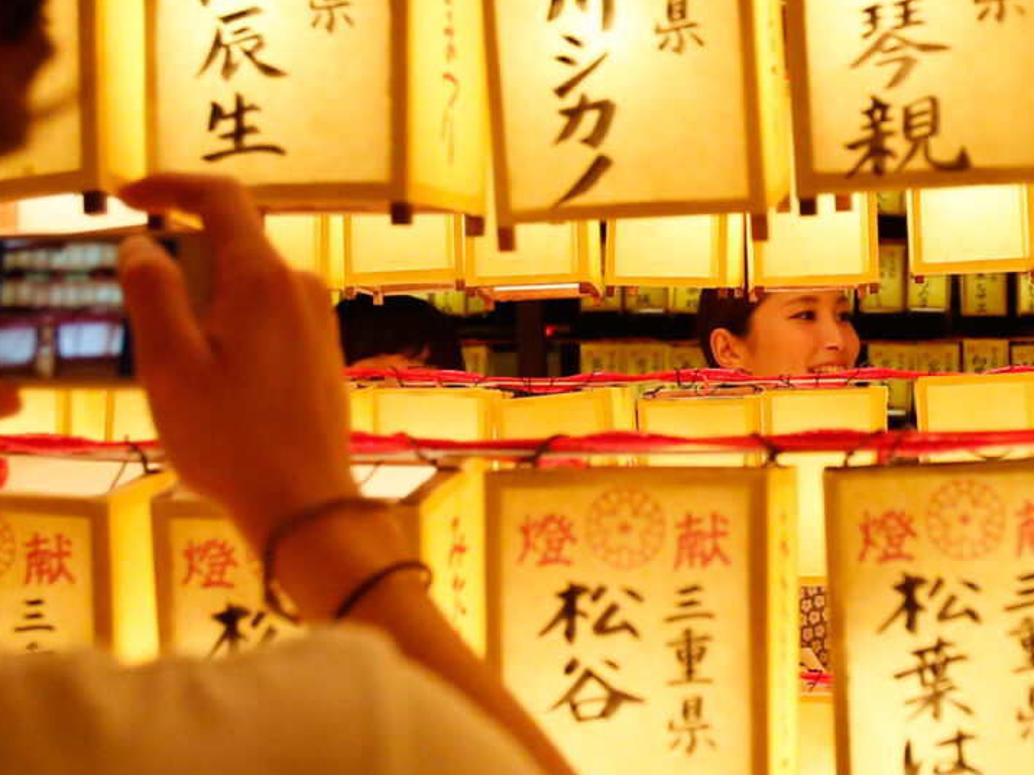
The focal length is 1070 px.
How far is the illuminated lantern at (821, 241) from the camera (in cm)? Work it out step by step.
Edge pixels: (748, 244), (877, 244)
Real span ≈ 37.2 cm
Apparent span = 877 − 748 = 129 px
Depth = focal length × real span / apparent span = 1070 × 37.2 / 129 = 308.6 cm
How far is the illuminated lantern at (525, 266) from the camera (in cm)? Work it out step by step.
Edge pixels: (463, 264), (601, 258)
Real span ≈ 36.6 cm
Apparent span = √((601 − 463)² + (264 − 258)²) = 138 px
Depth = focal length × real span / apparent span = 1070 × 36.6 / 138 = 283.8 cm
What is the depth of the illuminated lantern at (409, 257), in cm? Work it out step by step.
Edge pixels: (344, 253), (461, 252)
Real span ≈ 33.7 cm
Apparent span = √((461 − 344)² + (253 − 252)²) = 117 px
Depth = focal length × real span / apparent span = 1070 × 33.7 / 117 = 308.2 cm
